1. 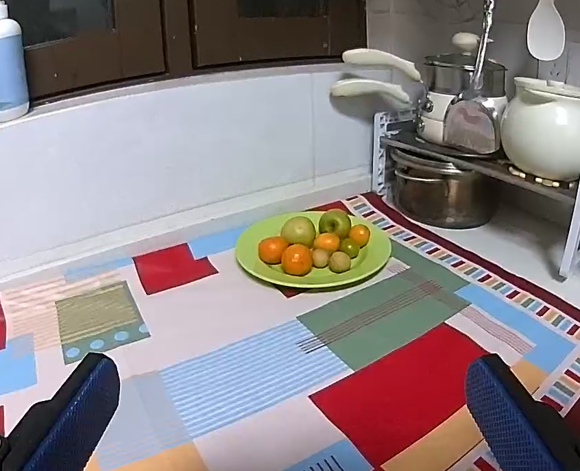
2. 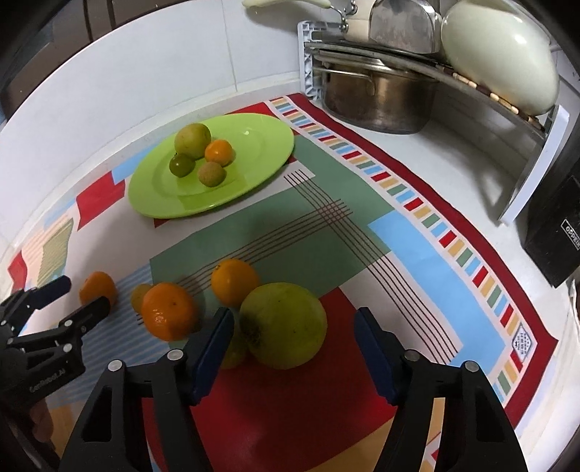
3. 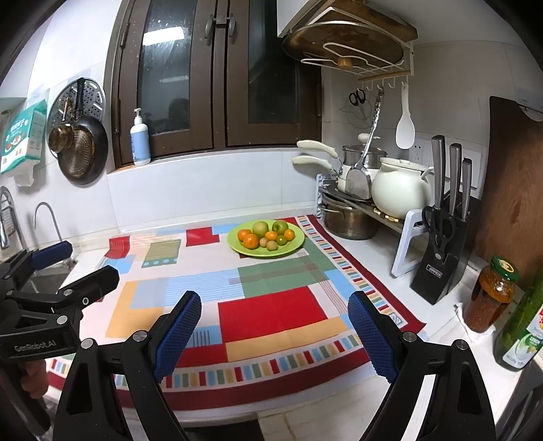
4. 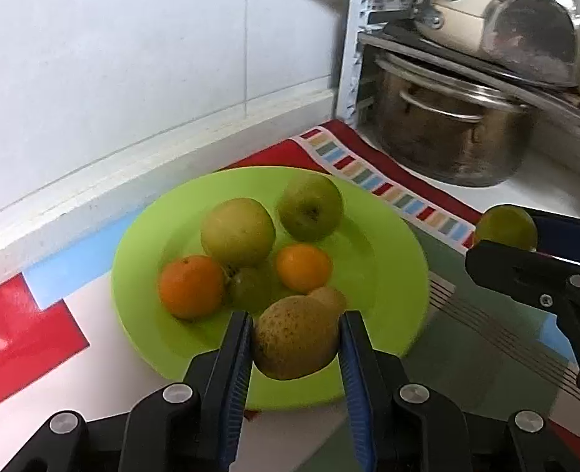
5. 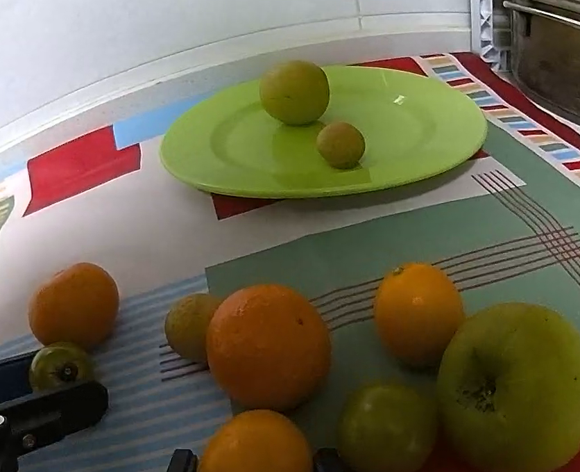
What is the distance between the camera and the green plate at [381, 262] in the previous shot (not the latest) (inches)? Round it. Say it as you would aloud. eleven inches
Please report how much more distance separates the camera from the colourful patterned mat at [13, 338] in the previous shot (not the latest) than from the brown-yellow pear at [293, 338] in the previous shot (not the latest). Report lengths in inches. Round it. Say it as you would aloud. four inches
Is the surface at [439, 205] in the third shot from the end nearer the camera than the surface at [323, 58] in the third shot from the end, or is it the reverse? the surface at [439, 205] in the third shot from the end
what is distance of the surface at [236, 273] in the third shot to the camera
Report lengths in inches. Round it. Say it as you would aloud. nineteen inches
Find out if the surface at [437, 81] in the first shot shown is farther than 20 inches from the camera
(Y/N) Y
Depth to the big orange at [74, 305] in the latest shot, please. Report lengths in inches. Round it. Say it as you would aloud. six inches
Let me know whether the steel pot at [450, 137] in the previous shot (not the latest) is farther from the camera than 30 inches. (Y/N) N
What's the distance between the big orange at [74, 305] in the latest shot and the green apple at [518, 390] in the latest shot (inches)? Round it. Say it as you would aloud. six inches
